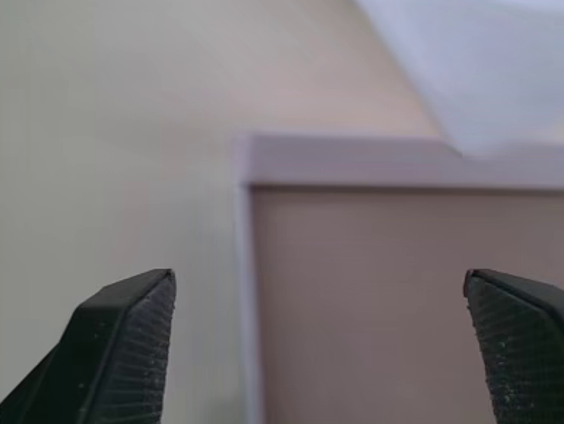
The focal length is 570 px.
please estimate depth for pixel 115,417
6.4 cm.
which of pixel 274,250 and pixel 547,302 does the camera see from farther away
Pixel 274,250.
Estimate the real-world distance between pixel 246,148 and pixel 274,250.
3.8 cm.
